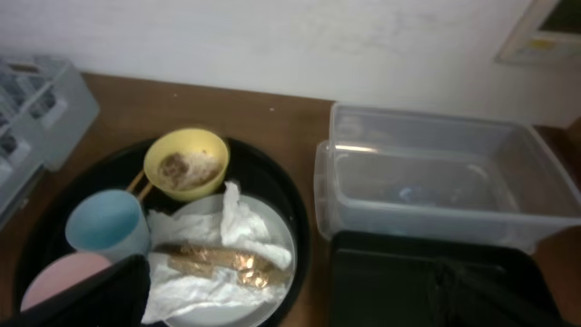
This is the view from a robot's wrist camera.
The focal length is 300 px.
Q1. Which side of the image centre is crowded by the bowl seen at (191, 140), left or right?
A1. Left.

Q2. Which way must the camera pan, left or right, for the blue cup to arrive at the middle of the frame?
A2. Left.

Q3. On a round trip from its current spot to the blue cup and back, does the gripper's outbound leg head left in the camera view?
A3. Yes.

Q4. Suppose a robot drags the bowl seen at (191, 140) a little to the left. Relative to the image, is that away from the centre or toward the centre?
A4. Away from the centre.

